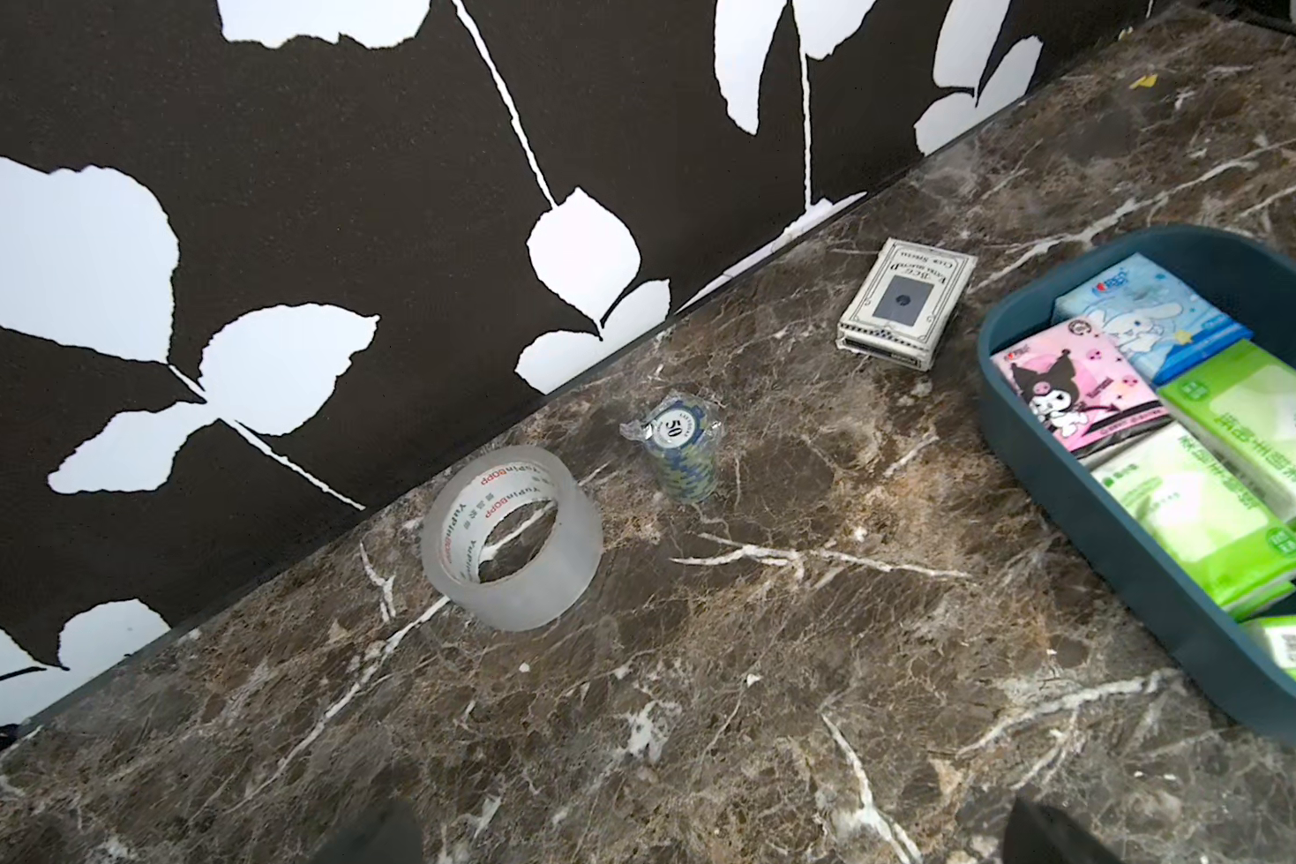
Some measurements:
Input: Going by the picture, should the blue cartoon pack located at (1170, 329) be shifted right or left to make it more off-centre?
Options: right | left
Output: right
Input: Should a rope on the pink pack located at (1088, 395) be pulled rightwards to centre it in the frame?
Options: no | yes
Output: no
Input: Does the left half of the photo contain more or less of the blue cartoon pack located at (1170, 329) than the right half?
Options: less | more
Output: less
